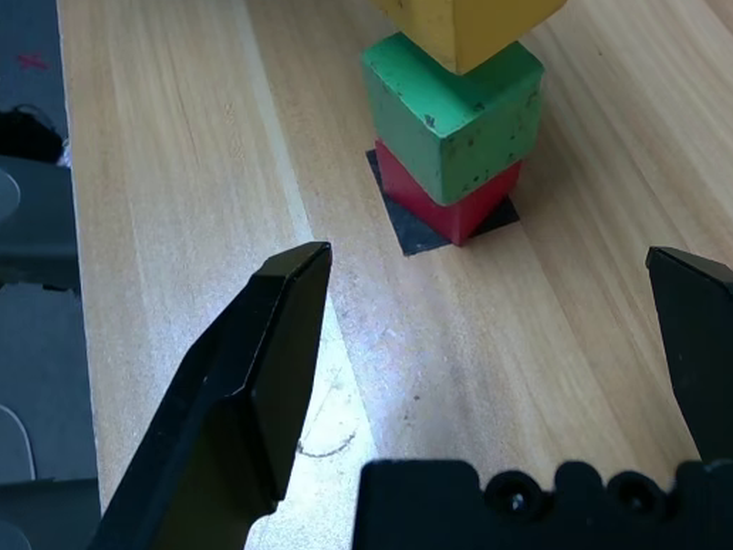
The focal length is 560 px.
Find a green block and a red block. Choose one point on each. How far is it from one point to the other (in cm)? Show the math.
Green block: at (455, 130), depth: about 15.6 cm
Red block: at (455, 219), depth: about 20.5 cm
Offset across the image: about 2.3 cm
Depth offset = 20.5 - 15.6 = 4.9 cm
Straight-line distance = sqrt(offset across the image^2 + depth offset^2) = sqrt(2.3^2 + 4.9^2) = 5.4 cm
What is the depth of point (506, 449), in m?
0.183
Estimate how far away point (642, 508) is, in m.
0.062
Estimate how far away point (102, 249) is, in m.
0.222
